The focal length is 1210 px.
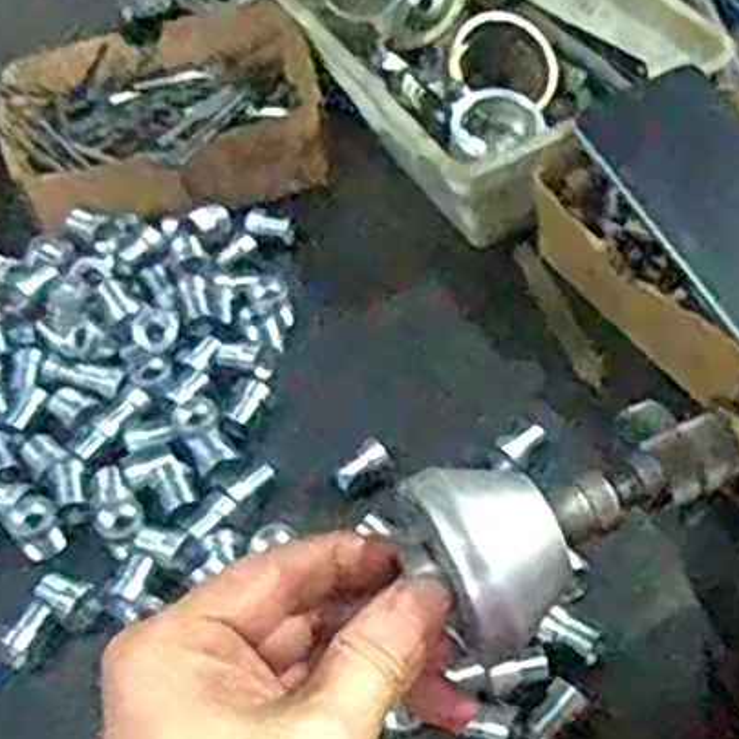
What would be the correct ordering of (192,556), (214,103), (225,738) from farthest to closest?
(214,103), (192,556), (225,738)

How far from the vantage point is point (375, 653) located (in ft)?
0.953

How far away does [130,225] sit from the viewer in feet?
2.118

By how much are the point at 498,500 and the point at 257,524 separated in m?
0.225

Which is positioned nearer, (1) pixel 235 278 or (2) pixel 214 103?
(1) pixel 235 278

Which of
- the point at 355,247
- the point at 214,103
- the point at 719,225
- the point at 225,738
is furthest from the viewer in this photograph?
the point at 214,103

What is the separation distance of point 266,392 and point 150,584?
0.376 ft

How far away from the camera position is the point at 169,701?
0.896 feet

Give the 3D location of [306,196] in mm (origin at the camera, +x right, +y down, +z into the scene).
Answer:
(-34, -95, 676)

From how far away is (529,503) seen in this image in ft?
1.012

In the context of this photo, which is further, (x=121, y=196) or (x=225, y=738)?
(x=121, y=196)

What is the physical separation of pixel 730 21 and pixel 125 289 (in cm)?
40.5

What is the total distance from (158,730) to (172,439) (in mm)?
297

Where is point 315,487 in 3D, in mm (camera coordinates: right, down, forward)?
(-23, 51, 529)

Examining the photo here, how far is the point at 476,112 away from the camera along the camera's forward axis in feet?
2.104

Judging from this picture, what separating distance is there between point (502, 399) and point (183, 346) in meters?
0.159

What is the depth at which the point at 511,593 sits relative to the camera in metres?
0.295

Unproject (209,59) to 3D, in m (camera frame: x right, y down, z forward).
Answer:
(-0.094, -0.182, 0.731)

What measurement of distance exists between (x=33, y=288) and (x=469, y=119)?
239 millimetres

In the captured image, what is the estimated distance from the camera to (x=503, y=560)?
0.297m

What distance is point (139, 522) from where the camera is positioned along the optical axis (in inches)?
20.77

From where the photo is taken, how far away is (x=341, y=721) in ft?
0.902

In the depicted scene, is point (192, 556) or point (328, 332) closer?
point (192, 556)
